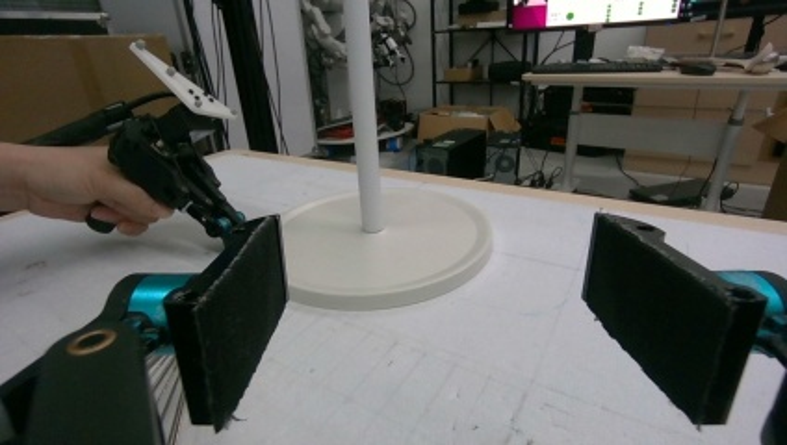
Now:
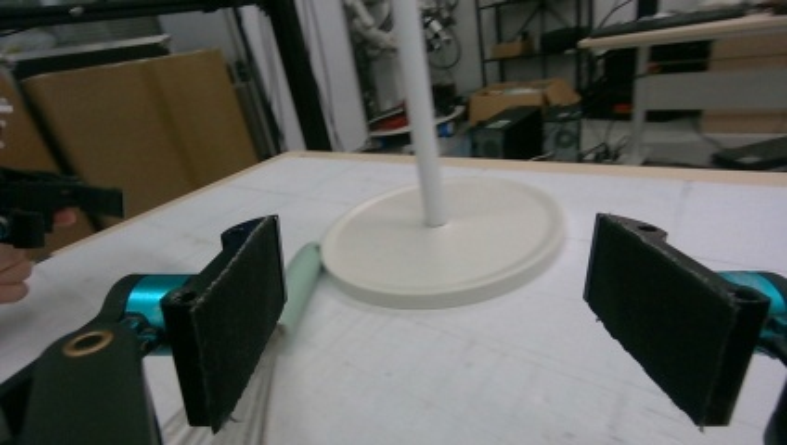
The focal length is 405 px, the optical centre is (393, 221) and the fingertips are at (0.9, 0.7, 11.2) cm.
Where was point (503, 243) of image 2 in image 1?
[434, 252]
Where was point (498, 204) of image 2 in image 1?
[433, 216]
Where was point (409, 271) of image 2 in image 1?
[341, 273]
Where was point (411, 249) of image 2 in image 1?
[345, 252]
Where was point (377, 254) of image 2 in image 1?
[312, 256]
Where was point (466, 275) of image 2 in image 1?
[396, 279]
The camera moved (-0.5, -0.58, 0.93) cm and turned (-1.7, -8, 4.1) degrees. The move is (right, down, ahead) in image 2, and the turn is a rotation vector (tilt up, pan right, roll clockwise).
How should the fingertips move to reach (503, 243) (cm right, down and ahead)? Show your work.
Same point in image 1: (434, 252)
Lens distortion: small
Corrected for the turn = (434, 252) rotated by (1.7, 8, -4.1) degrees = (494, 235)
Parallax in x = 494 - 503 = -9 px, too small to triangulate
Depth ~ 30.1 cm
Right of the camera = (x - centre x) * depth / focal length = (503 - 393) * 30.1 / 405 = 8.2 cm
Down from the camera = (y - centre y) * depth / focal length = (243 - 221) * 30.1 / 405 = 1.6 cm
From the fingertips = (right, down, depth) - fingertips = (8.2, 1.6, 30.1) - (0.9, 0.7, 11.2) = (7.3, 0.9, 18.9) cm
Between the fingers? no
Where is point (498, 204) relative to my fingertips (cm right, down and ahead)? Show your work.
Same point in image 1: (433, 216)
Lens distortion: small
Corrected for the turn = (433, 216) rotated by (1.7, 8, -4.1) degrees = (490, 199)
Parallax in x = 490 - 498 = -8 px, too small to triangulate
Depth ~ 36.0 cm
Right of the camera = (x - centre x) * depth / focal length = (498 - 393) * 36.0 / 405 = 9.3 cm
Down from the camera = (y - centre y) * depth / focal length = (204 - 221) * 36.0 / 405 = -1.5 cm
From the fingertips = (right, down, depth) - fingertips = (9.3, -1.5, 36.0) - (0.9, 0.7, 11.2) = (8.4, -2.2, 24.8) cm
Between the fingers? no
